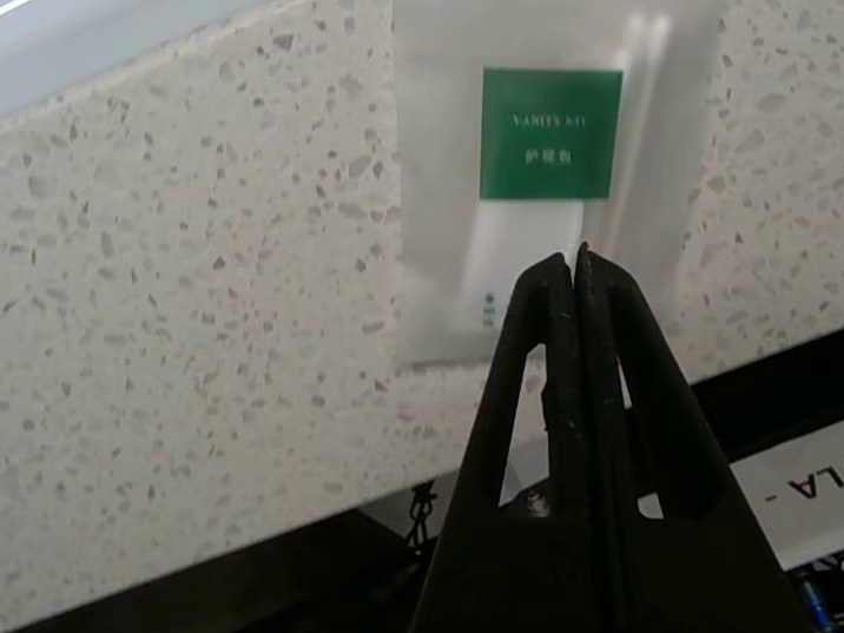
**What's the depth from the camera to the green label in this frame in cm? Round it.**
approx. 16 cm

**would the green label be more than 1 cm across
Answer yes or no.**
yes

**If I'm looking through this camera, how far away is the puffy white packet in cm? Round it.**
approx. 16 cm

